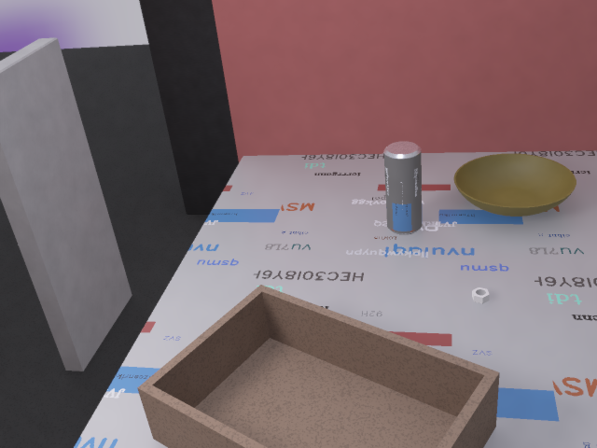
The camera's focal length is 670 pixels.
The bowl near (515, 184) has a depth from the camera of 109.8 cm.
The nut near (480, 295) has a depth from the camera of 85.3 cm.
The spot at pixel (553, 33) has a depth from the camera of 109.2 cm.
The can near (403, 187) has a depth from the camera of 96.5 cm.
The spot at pixel (77, 132) has a depth from the camera of 205.1 cm.
